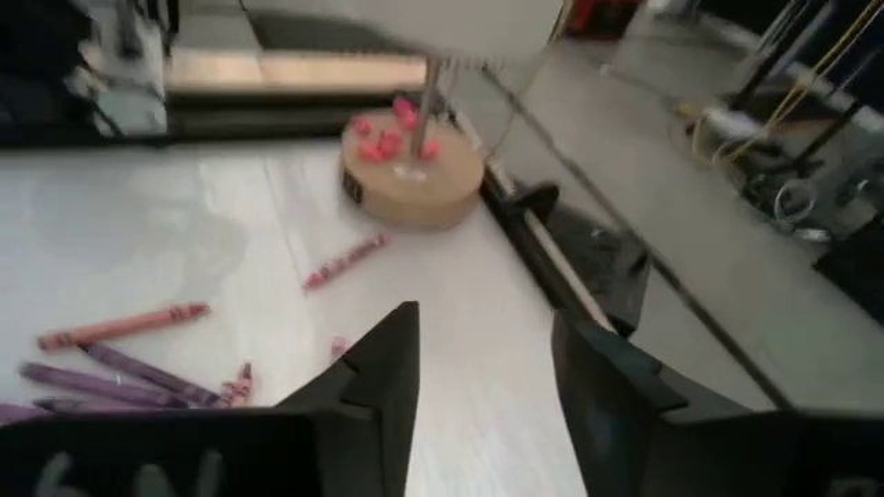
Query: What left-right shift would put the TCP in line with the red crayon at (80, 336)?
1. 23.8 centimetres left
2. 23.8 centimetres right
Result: 1. 23.8 centimetres left
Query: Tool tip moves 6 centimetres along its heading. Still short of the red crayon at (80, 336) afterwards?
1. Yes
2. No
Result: 1. Yes
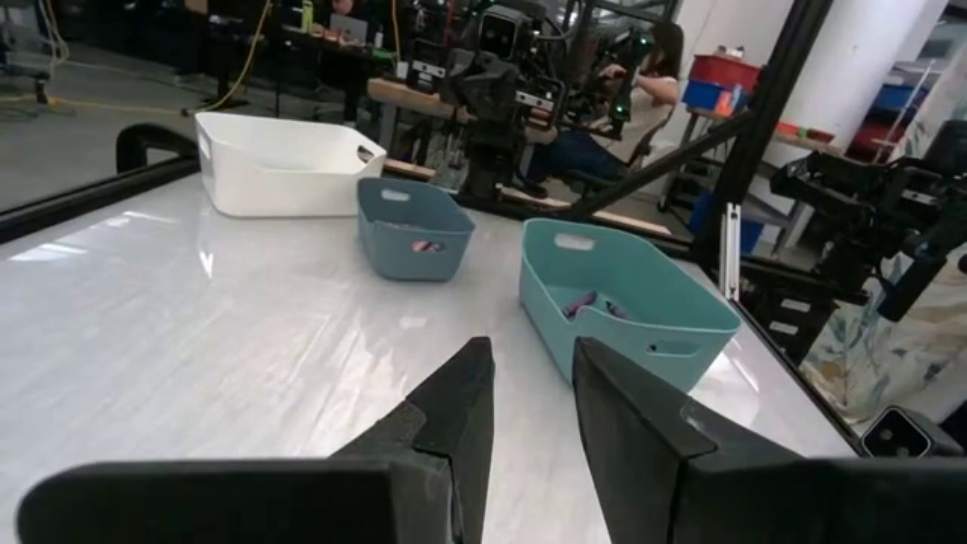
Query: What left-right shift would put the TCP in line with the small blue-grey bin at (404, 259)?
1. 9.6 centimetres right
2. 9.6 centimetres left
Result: 2. 9.6 centimetres left
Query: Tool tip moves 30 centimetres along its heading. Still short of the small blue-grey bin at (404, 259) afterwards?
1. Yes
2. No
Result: 1. Yes
